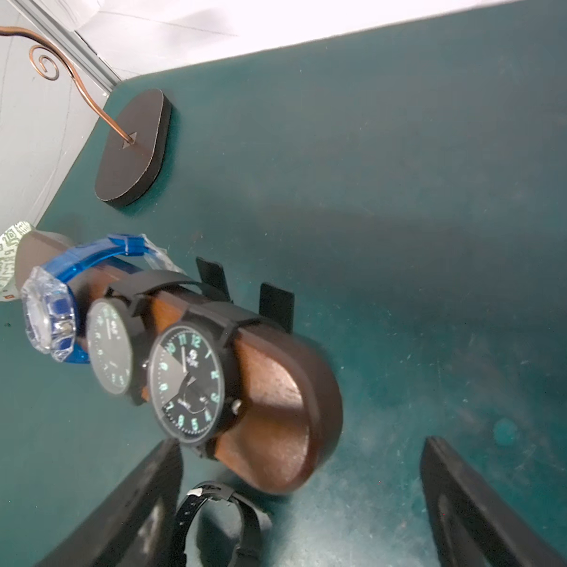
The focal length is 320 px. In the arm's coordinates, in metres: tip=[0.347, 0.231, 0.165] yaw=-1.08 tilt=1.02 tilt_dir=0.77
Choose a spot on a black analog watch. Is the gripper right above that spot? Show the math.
Black analog watch: pixel (193, 365)
Spot straight below the gripper: (300, 457)
Error right in the picture ≈ -0.035 m
Error up in the picture ≈ 0.026 m
Picture right, in the arm's axes = (cos(yaw), sin(yaw)) = (cos(-1.08), sin(-1.08)) = (0.471, -0.882)
Picture up, in the arm's axes = (-sin(yaw), cos(yaw)) = (0.882, 0.471)
Move = error right × picture right + error up × picture up = -0.035 × (0.471, -0.882) + 0.026 × (0.882, 0.471) = (0.006, 0.043) m
Target = tip + move = (0.347, 0.231) + (0.006, 0.043) = (0.353, 0.274) m
Distance to move = √(0.006² + 0.043²) = 0.043 m
Lined up (within 0.02 m)? 0.043 ≥ 0.02, so no
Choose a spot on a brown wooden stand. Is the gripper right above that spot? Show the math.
Brown wooden stand: pixel (284, 435)
Spot straight below the gripper: (300, 457)
Error right in the picture ≈ -0.005 m
Error up in the picture ≈ 0.006 m
Picture right, in the arm's axes = (cos(yaw), sin(yaw)) = (cos(-1.08), sin(-1.08)) = (0.471, -0.882)
Picture up, in the arm's axes = (-sin(yaw), cos(yaw)) = (0.882, 0.471)
Move = error right × picture right + error up × picture up = -0.005 × (0.471, -0.882) + 0.006 × (0.882, 0.471) = (0.003, 0.007) m
Target = tip + move = (0.347, 0.231) + (0.003, 0.007) = (0.350, 0.238) m
Distance to move = √(0.003² + 0.007²) = 0.008 m
Lined up (within 0.02 m)? 0.008 < 0.02, so yes
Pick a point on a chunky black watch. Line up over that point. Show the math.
Chunky black watch: pixel (208, 491)
Spot straight below the gripper: (300, 457)
Error right in the picture ≈ -0.136 m
Error up in the picture ≈ -0.020 m
Picture right, in the arm's axes = (cos(yaw), sin(yaw)) = (cos(-1.08), sin(-1.08)) = (0.471, -0.882)
Picture up, in the arm's axes = (-sin(yaw), cos(yaw)) = (0.882, 0.471)
Move = error right × picture right + error up × picture up = -0.136 × (0.471, -0.882) + (-0.020) × (0.882, 0.471) = (-0.082, 0.111) m
Target = tip + move = (0.347, 0.231) + (-0.082, 0.111) = (0.265, 0.342) m
Distance to move = √((-0.082)² + 0.111²) = 0.138 m
Lined up to begin with (within 0.02 m)? 0.138 ≥ 0.02, so no
